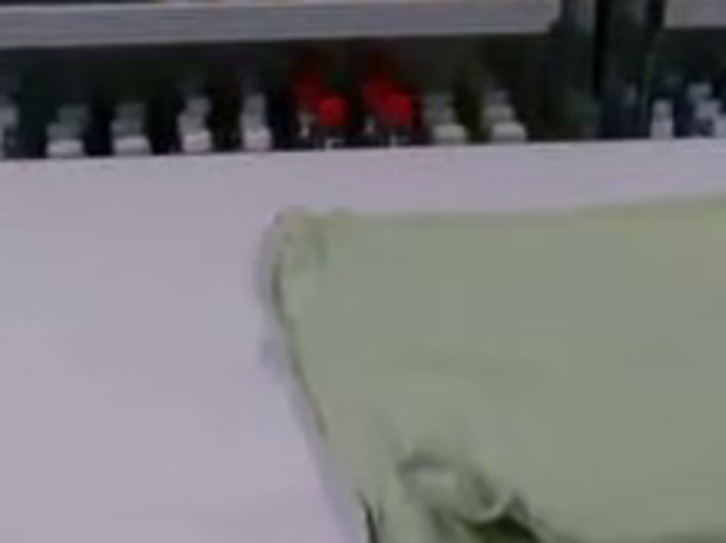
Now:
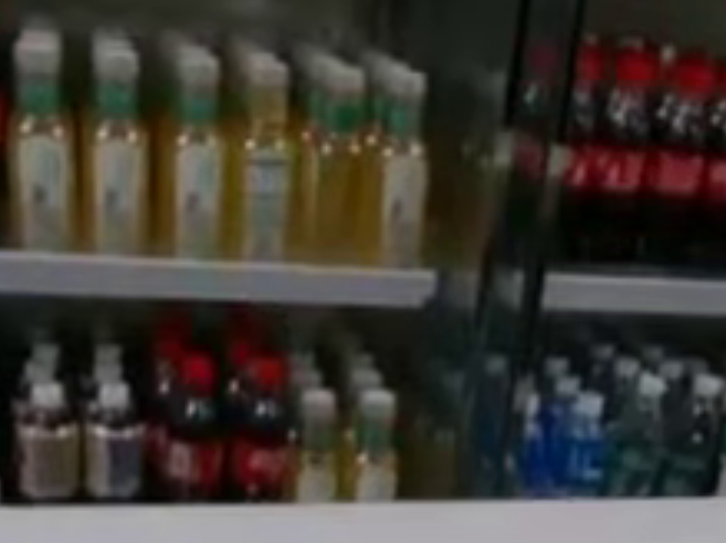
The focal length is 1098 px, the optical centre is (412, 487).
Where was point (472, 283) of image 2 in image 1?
[590, 2]
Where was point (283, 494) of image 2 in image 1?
hidden
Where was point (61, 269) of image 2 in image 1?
[198, 16]
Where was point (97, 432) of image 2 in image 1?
hidden
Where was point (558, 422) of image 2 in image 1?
hidden
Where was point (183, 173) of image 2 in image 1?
out of view
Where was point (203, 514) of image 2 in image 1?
[248, 162]
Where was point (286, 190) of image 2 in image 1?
out of view
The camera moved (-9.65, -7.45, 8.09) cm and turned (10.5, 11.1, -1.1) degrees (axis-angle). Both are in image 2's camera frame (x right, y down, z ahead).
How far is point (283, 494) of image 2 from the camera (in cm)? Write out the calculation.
Same point in image 1: hidden, so can't triangulate
Estimated depth ~ 125.4 cm
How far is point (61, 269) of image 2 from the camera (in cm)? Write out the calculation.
Same point in image 1: (198, 16)
Lens distortion: small
With the camera's turn undone = (198, 16) rotated by (-10.5, -11.1, 1.1) degrees = (-7, 215)
Shift in x = -7 - 61 = -68 px
Pixels from centre = -7 - 412 = -419 px
Depth = (focal length * move right - pixels from centre * move ahead) / shift = (1098 * (-9.65) - (-419) * 8.09) / (-68) = (-10595.7 - (-3389.71)) / (-68) = -7205.99 / (-68) = 106.0 cm
